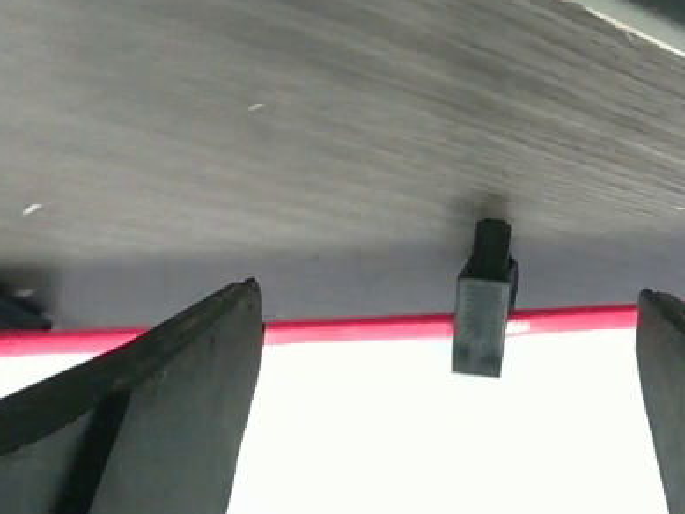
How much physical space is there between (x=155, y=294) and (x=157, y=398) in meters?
0.16

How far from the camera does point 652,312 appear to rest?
13.2 cm

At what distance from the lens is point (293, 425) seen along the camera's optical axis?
9.20 inches

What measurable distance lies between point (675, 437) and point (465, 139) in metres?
0.08

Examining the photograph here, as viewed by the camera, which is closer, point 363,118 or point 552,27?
point 552,27

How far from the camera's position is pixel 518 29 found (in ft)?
0.44

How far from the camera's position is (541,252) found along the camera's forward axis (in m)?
0.23

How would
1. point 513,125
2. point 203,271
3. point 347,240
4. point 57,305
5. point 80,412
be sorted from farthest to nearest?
point 57,305 → point 203,271 → point 347,240 → point 513,125 → point 80,412

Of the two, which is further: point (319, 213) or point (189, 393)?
point (319, 213)

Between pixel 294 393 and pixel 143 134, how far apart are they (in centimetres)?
9.1

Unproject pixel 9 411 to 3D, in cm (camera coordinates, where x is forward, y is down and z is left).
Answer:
(9.2, 1.7, 3.6)

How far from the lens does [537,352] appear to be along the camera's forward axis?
0.679 ft

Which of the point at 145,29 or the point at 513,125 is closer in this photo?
the point at 145,29

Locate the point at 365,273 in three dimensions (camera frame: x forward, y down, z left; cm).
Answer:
(24.1, 0.5, -0.8)

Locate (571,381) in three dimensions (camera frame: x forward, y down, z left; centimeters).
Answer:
(21.4, 3.6, -6.6)

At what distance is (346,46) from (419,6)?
18 millimetres

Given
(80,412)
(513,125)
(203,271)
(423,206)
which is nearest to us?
(80,412)

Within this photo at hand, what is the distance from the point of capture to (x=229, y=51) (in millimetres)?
145

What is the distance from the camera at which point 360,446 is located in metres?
0.24

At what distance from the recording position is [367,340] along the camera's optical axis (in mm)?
208

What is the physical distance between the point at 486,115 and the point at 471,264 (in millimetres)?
42

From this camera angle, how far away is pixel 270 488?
0.821 ft

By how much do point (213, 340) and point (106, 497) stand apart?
1.47 inches
